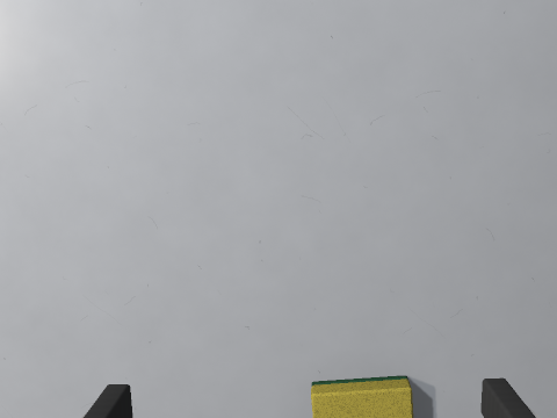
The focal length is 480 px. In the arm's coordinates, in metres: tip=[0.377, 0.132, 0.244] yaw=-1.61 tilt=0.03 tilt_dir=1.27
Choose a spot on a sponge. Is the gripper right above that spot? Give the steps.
Sponge: at (362, 397)
Spot straight below the gripper: (314, 213)
Error right in the picture ≈ 0.043 m
Error up in the picture ≈ -0.171 m
Picture right, in the arm's axes = (cos(yaw), sin(yaw)) = (cos(-1.61), sin(-1.61)) = (-0.039, -0.999)
Picture up, in the arm's axes = (-sin(yaw), cos(yaw)) = (0.999, -0.039)
Move = error right × picture right + error up × picture up = 0.043 × (-0.039, -0.999) + (-0.171) × (0.999, -0.039) = (-0.173, -0.036) m
Target = tip + move = (0.377, 0.132) + (-0.173, -0.036) = (0.204, 0.096) m
Length of the move = √((-0.173)² + (-0.036)²) = 0.177 m
Lined up (within 0.02 m)? 0.177 ≥ 0.02, so no
